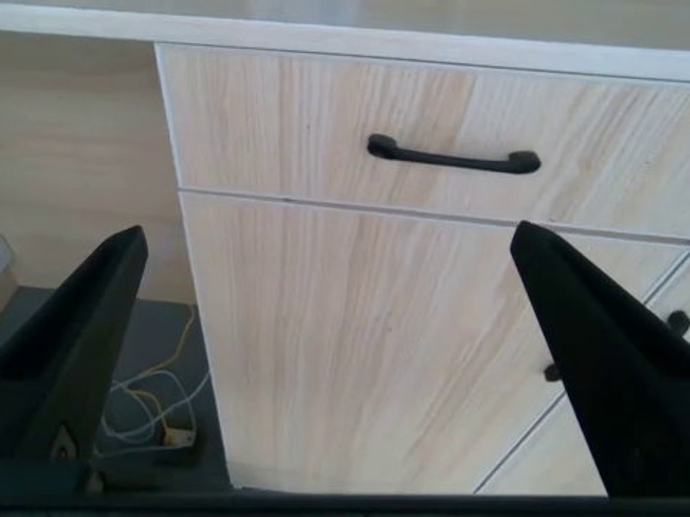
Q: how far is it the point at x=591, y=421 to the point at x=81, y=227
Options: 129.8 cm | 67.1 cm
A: 129.8 cm
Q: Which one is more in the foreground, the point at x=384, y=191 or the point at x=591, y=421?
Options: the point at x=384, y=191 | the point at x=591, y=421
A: the point at x=591, y=421
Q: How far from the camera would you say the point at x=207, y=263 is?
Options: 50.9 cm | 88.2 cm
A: 50.9 cm
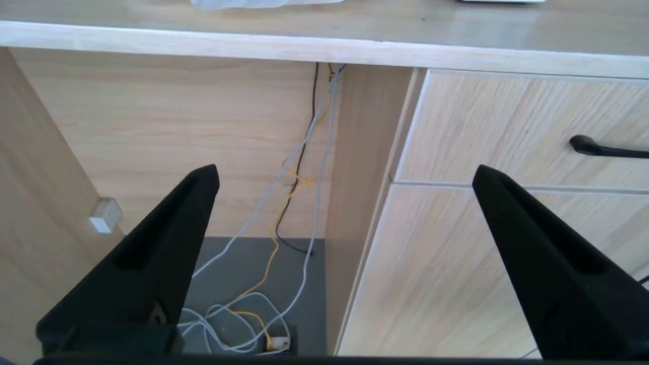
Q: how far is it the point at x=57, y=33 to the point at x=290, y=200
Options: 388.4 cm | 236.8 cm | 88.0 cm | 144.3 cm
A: 88.0 cm
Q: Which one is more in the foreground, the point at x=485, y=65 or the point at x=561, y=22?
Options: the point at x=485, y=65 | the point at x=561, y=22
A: the point at x=485, y=65
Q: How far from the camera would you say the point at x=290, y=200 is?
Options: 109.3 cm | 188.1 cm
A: 109.3 cm
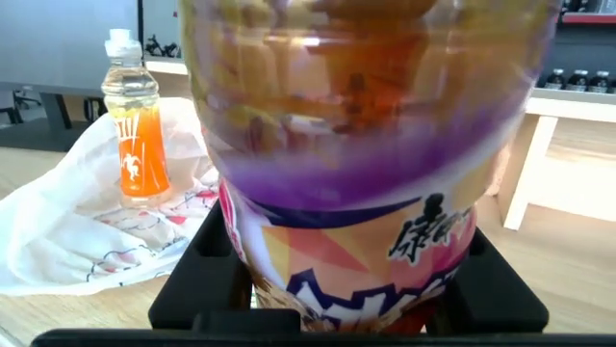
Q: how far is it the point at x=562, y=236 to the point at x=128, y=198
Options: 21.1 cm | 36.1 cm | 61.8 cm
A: 61.8 cm
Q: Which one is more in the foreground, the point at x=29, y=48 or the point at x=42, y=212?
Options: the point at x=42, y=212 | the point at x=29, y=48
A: the point at x=42, y=212
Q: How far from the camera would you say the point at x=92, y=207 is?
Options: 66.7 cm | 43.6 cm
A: 43.6 cm
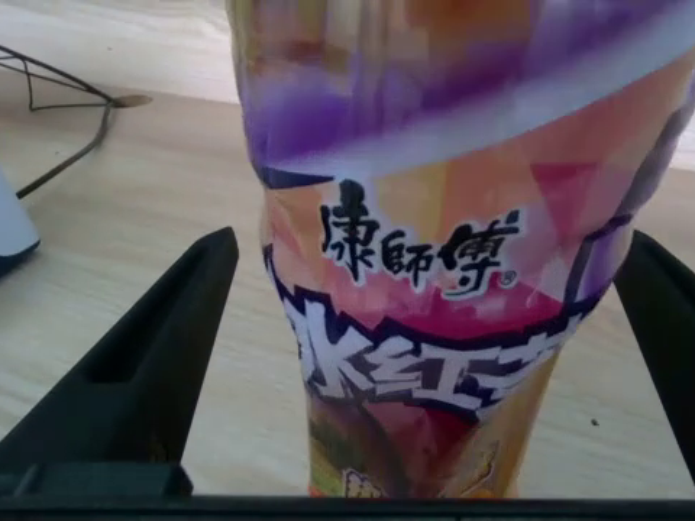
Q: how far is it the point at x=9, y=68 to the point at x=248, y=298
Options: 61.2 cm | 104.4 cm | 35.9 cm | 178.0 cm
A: 61.2 cm
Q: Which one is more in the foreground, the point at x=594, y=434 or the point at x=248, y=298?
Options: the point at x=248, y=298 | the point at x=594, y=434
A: the point at x=594, y=434
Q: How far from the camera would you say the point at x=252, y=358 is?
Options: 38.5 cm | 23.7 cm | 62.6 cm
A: 23.7 cm
